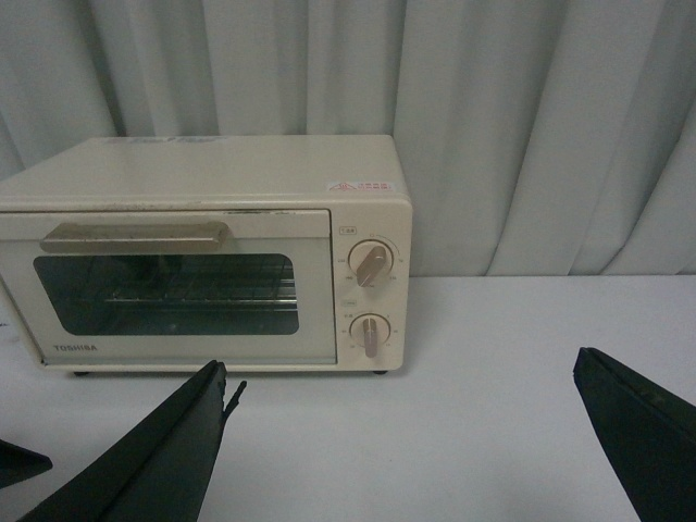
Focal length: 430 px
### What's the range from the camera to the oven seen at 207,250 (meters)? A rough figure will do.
0.32m.

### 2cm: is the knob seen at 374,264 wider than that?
Yep.

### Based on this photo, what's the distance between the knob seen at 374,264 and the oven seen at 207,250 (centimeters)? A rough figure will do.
13cm.

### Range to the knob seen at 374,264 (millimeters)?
347mm.

